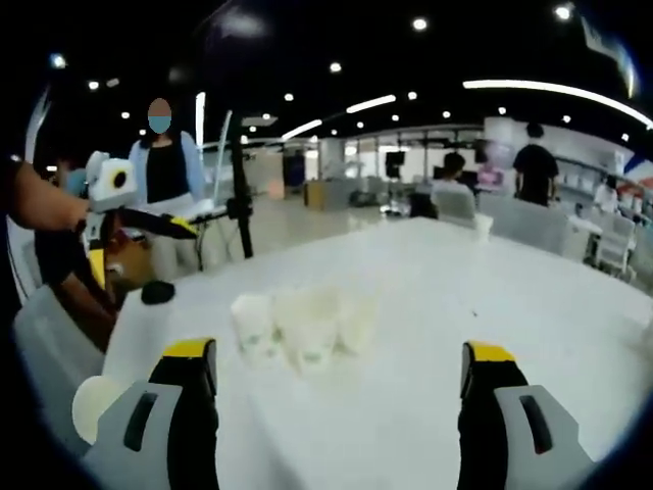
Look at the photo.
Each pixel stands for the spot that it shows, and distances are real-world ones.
Question: Any idea how far pixel 433,373 is from pixel 440,398? Write numbers in words.
Answer: four centimetres

Question: Which is closer to where the photo was taken from, pixel 221,368 or pixel 489,117?
Answer: pixel 221,368

Question: Estimate the camera's range to pixel 296,272. Write numbers in words.
Answer: fifty-five centimetres

Question: Which is closer to where the photo was taken from, pixel 490,190 or pixel 433,373?
Answer: pixel 433,373

